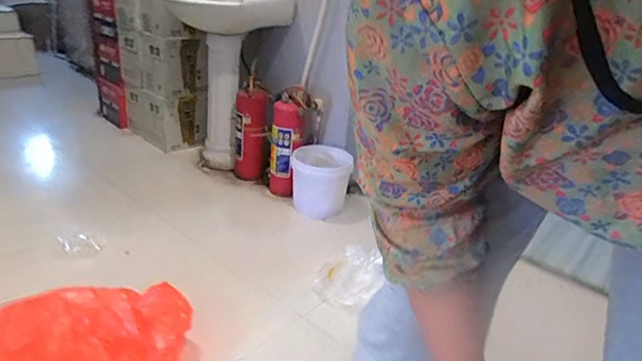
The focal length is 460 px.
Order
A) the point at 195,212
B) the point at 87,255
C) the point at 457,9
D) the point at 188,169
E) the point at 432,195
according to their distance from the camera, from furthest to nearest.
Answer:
the point at 188,169
the point at 195,212
the point at 87,255
the point at 432,195
the point at 457,9

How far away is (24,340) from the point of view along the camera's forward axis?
99.8 cm

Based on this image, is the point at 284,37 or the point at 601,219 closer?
the point at 601,219

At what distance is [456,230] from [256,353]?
33.23 inches

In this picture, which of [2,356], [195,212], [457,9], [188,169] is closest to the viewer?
[457,9]

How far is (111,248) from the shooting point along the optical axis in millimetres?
1504

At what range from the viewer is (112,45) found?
2.323 meters

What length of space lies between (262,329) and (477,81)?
1.102m

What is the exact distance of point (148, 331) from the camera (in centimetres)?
105.9

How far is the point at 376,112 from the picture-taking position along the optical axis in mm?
303

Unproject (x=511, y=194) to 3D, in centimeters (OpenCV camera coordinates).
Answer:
(21.5, 1.6, 51.8)

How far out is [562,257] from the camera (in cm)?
154.1

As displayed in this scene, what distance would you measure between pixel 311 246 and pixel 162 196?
659mm

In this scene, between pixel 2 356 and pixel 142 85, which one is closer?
pixel 2 356

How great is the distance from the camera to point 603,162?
28.1cm

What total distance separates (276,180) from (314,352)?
34.28 inches

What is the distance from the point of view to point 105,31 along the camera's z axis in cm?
228.9

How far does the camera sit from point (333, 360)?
1.145 meters

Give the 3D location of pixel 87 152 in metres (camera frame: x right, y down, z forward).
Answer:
(-1.050, -0.126, 2.066)

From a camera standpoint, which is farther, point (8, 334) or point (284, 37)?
point (284, 37)

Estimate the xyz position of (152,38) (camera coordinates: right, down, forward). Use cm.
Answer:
(-73.2, -61.7, 199.7)

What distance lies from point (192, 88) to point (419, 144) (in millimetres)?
2052

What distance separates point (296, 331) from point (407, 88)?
1.056m
